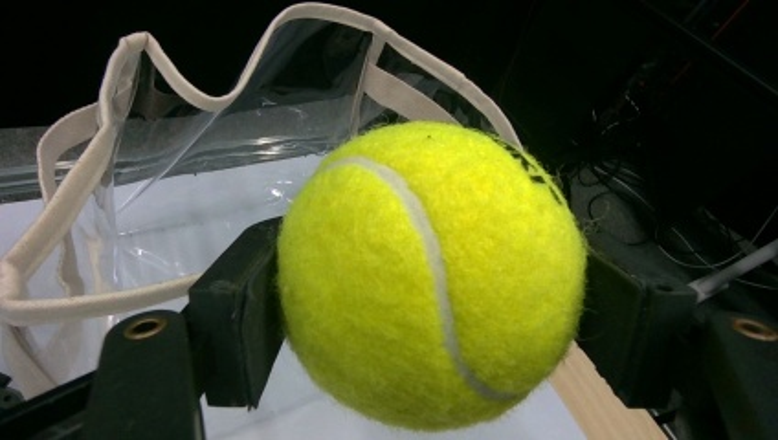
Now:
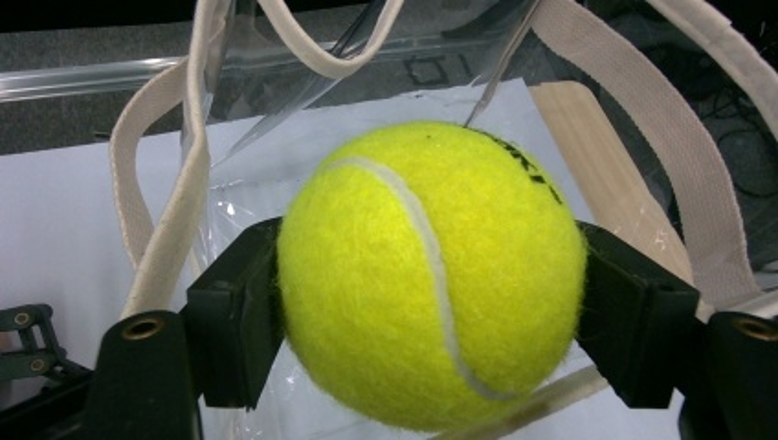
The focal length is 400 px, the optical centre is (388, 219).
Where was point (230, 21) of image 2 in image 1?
[135, 83]
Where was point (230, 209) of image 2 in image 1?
[138, 251]
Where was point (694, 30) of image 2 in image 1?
[448, 80]
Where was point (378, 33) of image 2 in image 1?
[239, 83]
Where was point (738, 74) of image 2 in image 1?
[476, 104]
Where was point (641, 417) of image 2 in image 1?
hidden
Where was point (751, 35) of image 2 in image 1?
[587, 119]
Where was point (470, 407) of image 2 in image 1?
moved
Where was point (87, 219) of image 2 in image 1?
out of view
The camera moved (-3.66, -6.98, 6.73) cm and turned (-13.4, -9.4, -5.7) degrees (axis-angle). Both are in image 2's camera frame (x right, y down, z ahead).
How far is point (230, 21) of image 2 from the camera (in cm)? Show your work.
In image 1: (135, 83)
Lens distortion: small
Without the rotation = (135, 83) rotated by (13.4, 9.4, 5.7) degrees = (215, -38)
Disparity in y = -38 − 21 = -59 px
Pixels from centre = -38 − 219 = -257 px
Depth = (focal length × move down − pixels from centre × move ahead) ÷ disparity = (400 × (-6.98) − (-257) × 6.73) ÷ (-59) = (-2792 − (-1729.61)) ÷ (-59) = -1062.39 ÷ (-59) = 18.0 cm
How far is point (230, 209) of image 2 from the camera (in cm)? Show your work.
In image 1: (138, 251)
Lens distortion: small
Without the rotation = (138, 251) rotated by (13.4, 9.4, 5.7) degrees = (221, 138)
Disparity in y = 138 − 209 = -71 px
Pixels from centre = 138 − 219 = -81 px
Depth = (focal length × move down − pixels from centre × move ahead) ÷ disparity = (400 × (-6.98) − (-81) × 6.73) ÷ (-71) = (-2792 − (-545.13)) ÷ (-71) = -2246.87 ÷ (-71) = 31.6 cm
